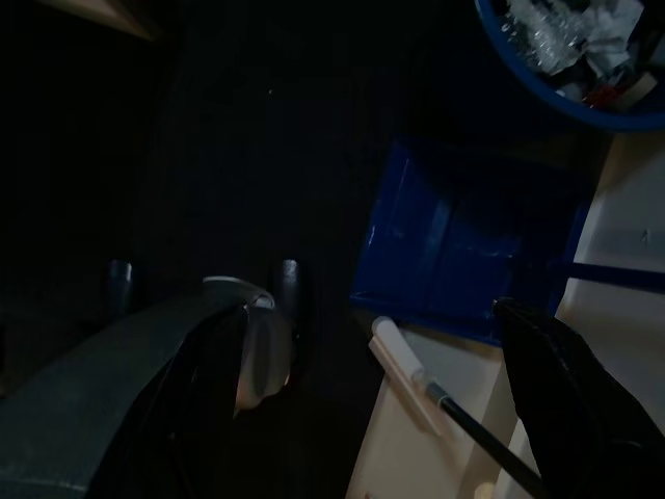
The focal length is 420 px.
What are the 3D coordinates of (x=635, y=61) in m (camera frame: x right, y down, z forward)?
(0.266, -0.161, 0.369)

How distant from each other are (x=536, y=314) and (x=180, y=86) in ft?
2.091

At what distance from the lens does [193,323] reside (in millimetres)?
77

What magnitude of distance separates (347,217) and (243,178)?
164 mm

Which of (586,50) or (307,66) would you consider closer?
(586,50)

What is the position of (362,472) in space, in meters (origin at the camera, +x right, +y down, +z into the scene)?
(0.041, 0.316, 0.587)

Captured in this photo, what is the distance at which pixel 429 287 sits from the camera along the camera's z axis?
23.38 inches

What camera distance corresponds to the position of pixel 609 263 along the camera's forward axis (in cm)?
41.4

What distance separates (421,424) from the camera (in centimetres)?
57.1

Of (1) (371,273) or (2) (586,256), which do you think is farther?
(1) (371,273)

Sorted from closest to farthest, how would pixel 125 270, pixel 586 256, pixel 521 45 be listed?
pixel 521 45
pixel 586 256
pixel 125 270

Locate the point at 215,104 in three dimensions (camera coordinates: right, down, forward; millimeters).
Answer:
(-171, -207, 617)

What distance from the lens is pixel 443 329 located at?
510 mm

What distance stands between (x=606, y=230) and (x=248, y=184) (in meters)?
0.454

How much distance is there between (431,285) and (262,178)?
0.951 ft

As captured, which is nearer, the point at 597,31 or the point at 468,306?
the point at 597,31

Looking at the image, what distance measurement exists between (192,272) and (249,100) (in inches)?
10.61

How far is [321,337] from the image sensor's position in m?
0.615

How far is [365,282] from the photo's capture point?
1.989 feet

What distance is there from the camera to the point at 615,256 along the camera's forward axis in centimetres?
40.7

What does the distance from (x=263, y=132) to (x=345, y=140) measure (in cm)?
12.2

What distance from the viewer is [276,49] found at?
61.6 cm

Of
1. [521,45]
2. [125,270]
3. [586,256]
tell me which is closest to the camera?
[521,45]
